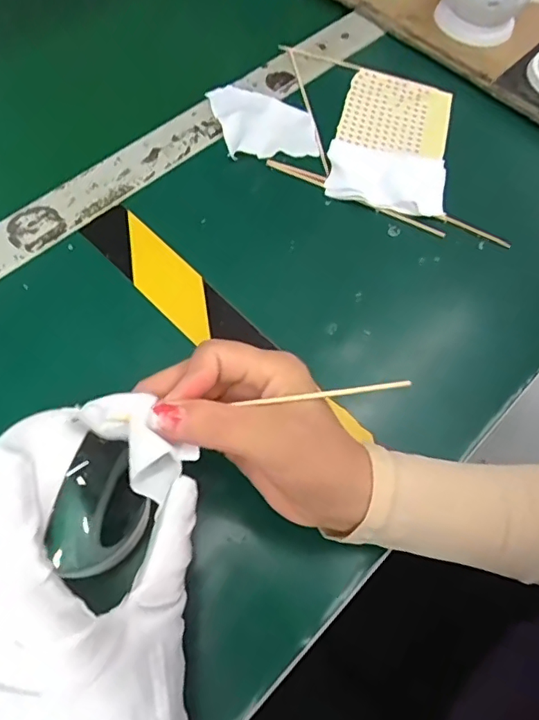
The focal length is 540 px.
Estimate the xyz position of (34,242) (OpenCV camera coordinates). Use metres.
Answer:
(-0.165, -0.082, 0.380)

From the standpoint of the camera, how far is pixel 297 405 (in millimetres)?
247

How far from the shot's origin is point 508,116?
1.616 feet

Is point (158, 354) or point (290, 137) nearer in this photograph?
point (158, 354)

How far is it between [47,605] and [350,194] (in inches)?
13.63

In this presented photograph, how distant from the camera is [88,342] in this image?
347 mm

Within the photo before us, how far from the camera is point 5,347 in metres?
0.34

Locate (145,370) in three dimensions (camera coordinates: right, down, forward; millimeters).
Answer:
(-78, 7, 338)

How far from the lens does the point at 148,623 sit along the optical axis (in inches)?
8.06

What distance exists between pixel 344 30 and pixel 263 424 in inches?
18.10

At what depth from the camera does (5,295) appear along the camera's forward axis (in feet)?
1.18

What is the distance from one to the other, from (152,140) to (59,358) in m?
0.20

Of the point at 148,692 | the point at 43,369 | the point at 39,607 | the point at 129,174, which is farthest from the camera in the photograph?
the point at 129,174

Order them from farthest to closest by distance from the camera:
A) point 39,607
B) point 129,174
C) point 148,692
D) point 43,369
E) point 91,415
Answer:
1. point 129,174
2. point 43,369
3. point 91,415
4. point 148,692
5. point 39,607

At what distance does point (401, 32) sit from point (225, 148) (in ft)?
0.77

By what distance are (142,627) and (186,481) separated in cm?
5.8

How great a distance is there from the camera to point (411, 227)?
418mm

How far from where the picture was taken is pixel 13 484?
170mm

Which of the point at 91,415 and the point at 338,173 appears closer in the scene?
the point at 91,415

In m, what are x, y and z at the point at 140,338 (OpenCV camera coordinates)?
(-0.084, -0.014, 0.351)

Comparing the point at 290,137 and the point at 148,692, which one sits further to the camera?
the point at 290,137

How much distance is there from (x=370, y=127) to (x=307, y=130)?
0.06 meters

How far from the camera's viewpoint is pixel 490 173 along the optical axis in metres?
0.48
